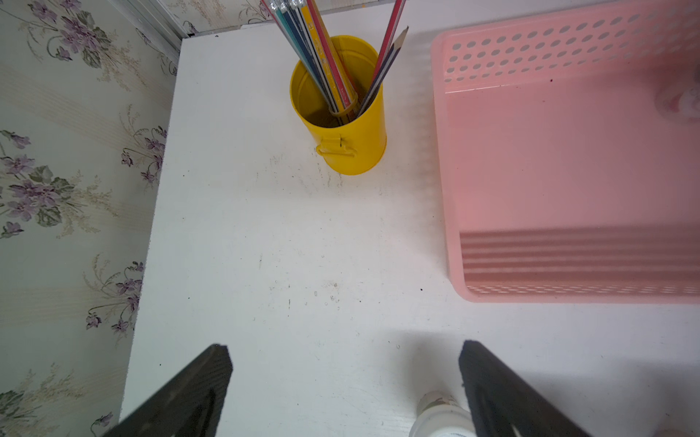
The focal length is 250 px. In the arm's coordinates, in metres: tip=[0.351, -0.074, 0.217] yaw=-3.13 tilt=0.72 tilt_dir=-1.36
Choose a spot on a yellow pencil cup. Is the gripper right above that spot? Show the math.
Yellow pencil cup: at (351, 146)
Going straight down, the gripper lands at: (377, 303)
Offset right in the image ≈ -0.016 m
Offset up in the image ≈ 0.149 m
Image right, in the arm's axes = (cos(yaw), sin(yaw)) = (cos(-3.13), sin(-3.13)) = (-1.000, -0.012)
Image up, in the arm's axes = (-sin(yaw), cos(yaw)) = (0.012, -1.000)
Move = offset right · image right + offset up · image up = -0.016 · (-1.000, -0.012) + 0.149 · (0.012, -1.000) = (0.018, -0.149) m
New position = tip + move = (0.351, -0.074) + (0.018, -0.149) = (0.369, -0.223) m
Distance to move = √(0.018² + (-0.149)²) = 0.150 m
Lined up (within 0.02 m)? 0.150 ≥ 0.02, so no
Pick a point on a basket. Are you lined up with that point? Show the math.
Basket: at (570, 172)
Going straight down, the gripper lands at: (377, 303)
Offset right in the image ≈ 0.223 m
Offset up in the image ≈ 0.134 m
Image right, in the arm's axes = (cos(yaw), sin(yaw)) = (cos(-3.13), sin(-3.13)) = (-1.000, -0.012)
Image up, in the arm's axes = (-sin(yaw), cos(yaw)) = (0.012, -1.000)
Move = offset right · image right + offset up · image up = 0.223 · (-1.000, -0.012) + 0.134 · (0.012, -1.000) = (-0.221, -0.137) m
New position = tip + move = (0.351, -0.074) + (-0.221, -0.137) = (0.130, -0.211) m
Distance to move = √((-0.221)² + (-0.137)²) = 0.260 m
Lined up (within 0.02 m)? 0.260 ≥ 0.02, so no
